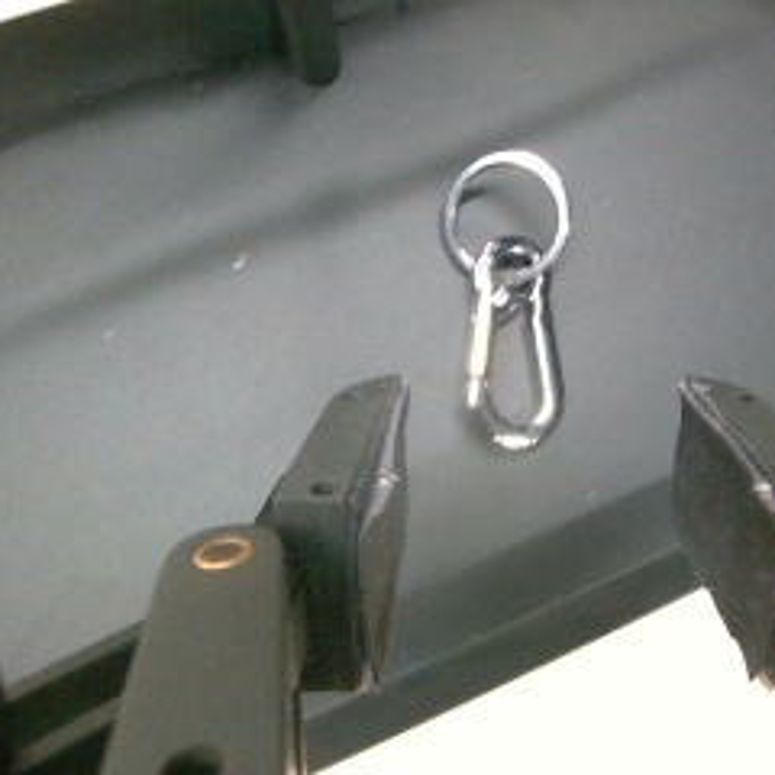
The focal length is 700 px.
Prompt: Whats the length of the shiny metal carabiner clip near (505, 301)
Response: ~51mm

